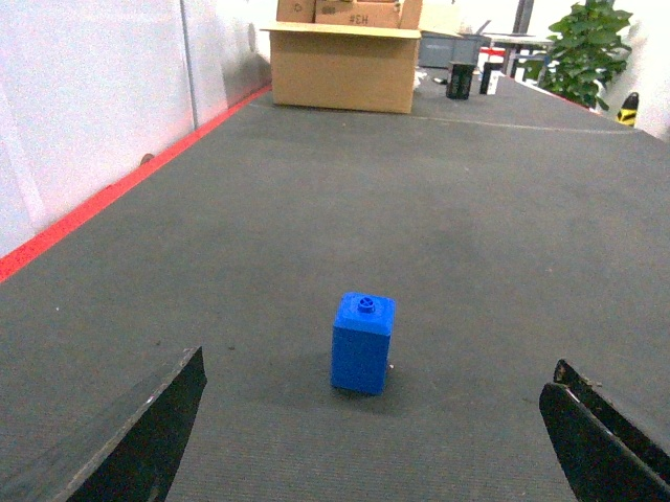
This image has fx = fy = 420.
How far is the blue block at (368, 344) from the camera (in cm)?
33.3
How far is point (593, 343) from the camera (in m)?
0.427
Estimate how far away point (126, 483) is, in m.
0.072
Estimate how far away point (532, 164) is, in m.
0.972
